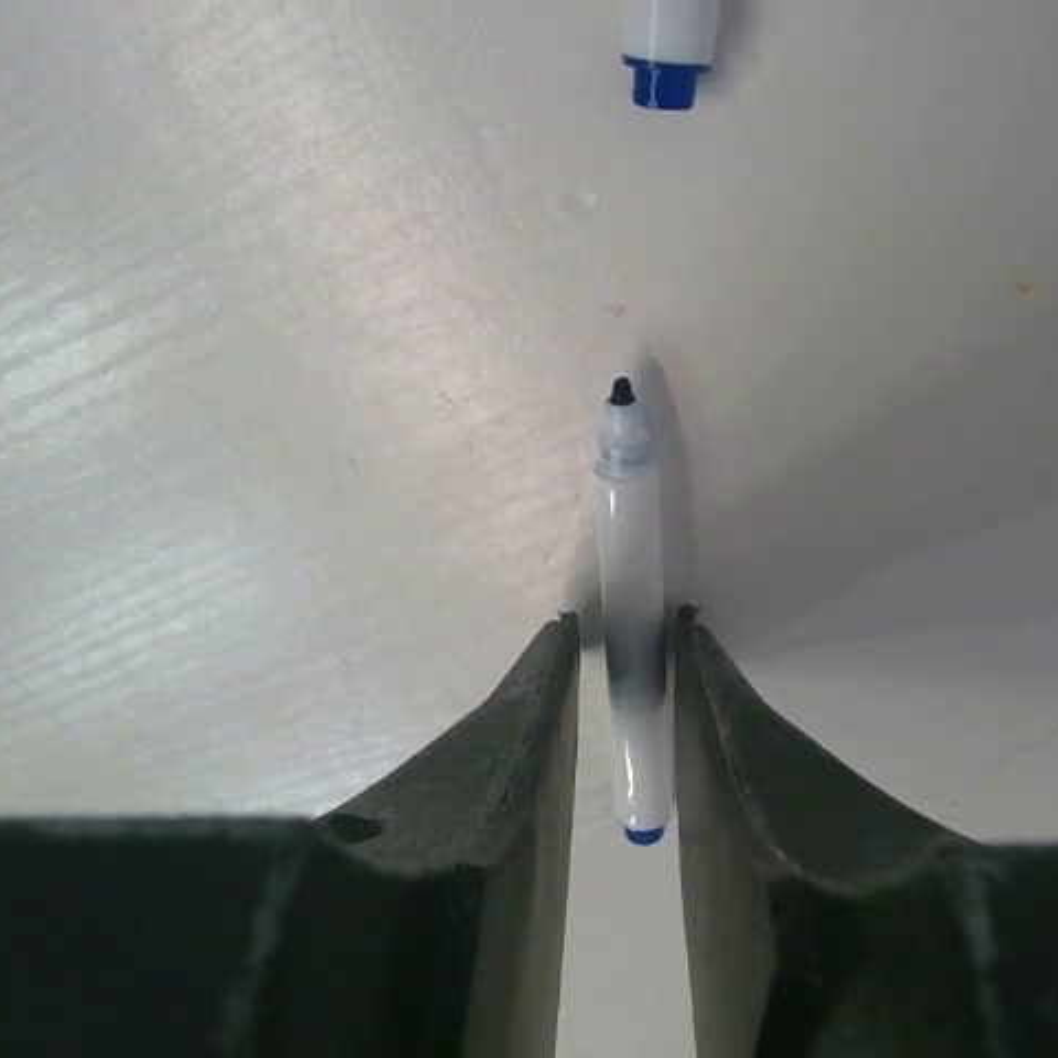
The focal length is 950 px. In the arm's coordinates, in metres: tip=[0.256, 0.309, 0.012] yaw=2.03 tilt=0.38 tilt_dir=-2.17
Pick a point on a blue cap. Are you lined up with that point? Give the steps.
Blue cap: at (664, 78)
Where the gripper would land: (626, 637)
Error right in the image: about 0.005 m
Error up in the image: about 0.080 m
Image right, in the arm's axes = (cos(yaw), sin(yaw)) = (cos(2.03), sin(2.03)) = (-0.443, 0.896)
Image up, in the arm's axes = (-sin(yaw), cos(yaw)) = (-0.896, -0.443)
Move = error right * image right + error up * image up = 0.005 * (-0.443, 0.896) + 0.080 * (-0.896, -0.443) = (-0.074, -0.031) m
Target = tip + move = (0.256, 0.309) + (-0.074, -0.031) = (0.182, 0.278) m
Length of the move = sqrt((-0.074)^2 + (-0.031)^2) = 0.080 m
Lined up (within 0.02 m)? 0.080 >= 0.02, so no
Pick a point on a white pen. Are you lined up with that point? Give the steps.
White pen: at (624, 446)
Where the gripper would land: (626, 637)
Error right in the image: about 0.000 m
Error up in the image: about 0.034 m
Image right, in the arm's axes = (cos(yaw), sin(yaw)) = (cos(2.03), sin(2.03)) = (-0.443, 0.896)
Image up, in the arm's axes = (-sin(yaw), cos(yaw)) = (-0.896, -0.443)
Move = error right * image right + error up * image up = 0.000 * (-0.443, 0.896) + 0.034 * (-0.896, -0.443) = (-0.030, -0.015) m
Target = tip + move = (0.256, 0.309) + (-0.030, -0.015) = (0.226, 0.294) m
Length of the move = sqrt((-0.030)^2 + (-0.015)^2) = 0.034 m
Lined up (within 0.02 m)? 0.034 >= 0.02, so no
